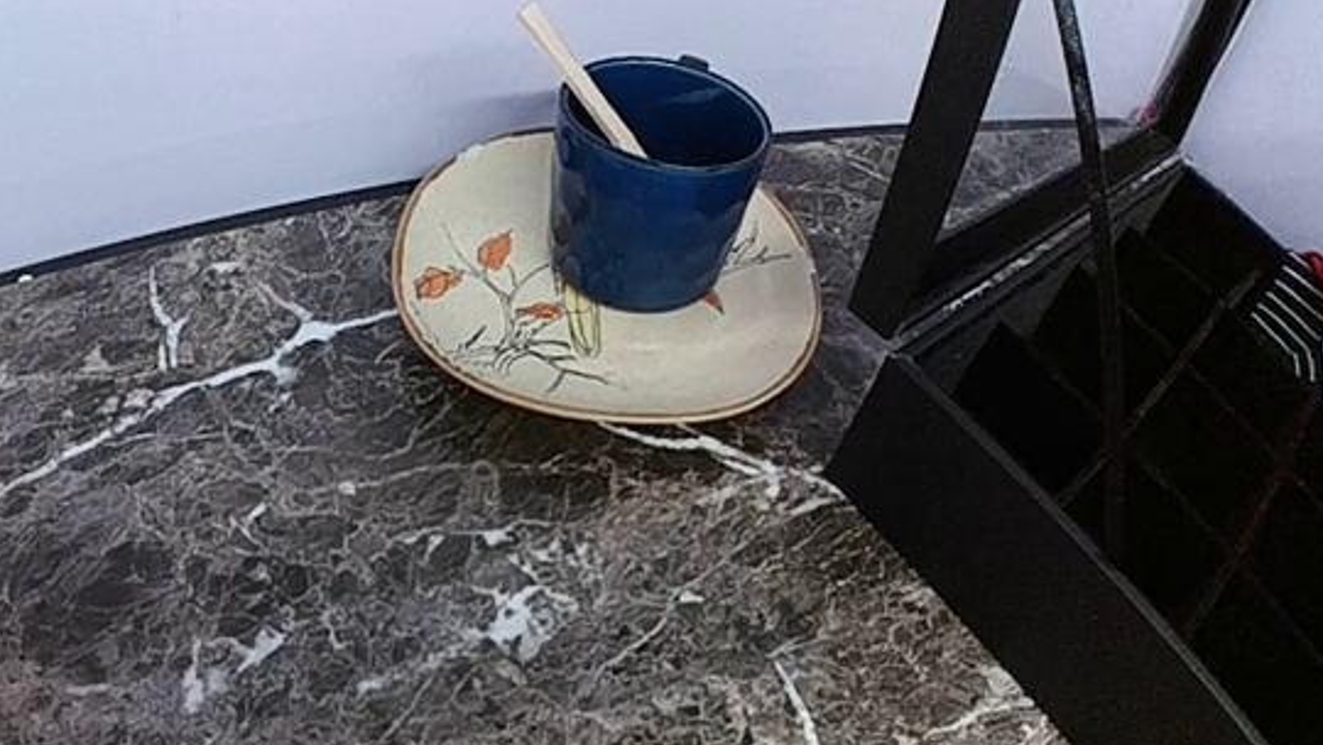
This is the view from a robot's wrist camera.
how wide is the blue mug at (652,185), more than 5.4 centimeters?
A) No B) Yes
B)
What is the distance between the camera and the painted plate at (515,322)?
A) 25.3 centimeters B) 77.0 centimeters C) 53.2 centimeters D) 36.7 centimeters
D)
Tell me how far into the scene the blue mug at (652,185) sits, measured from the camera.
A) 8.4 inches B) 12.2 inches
B)
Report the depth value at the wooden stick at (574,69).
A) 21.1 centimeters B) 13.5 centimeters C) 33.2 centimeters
C)
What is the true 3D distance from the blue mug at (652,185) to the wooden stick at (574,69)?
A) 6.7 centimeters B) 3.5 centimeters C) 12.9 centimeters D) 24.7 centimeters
A)
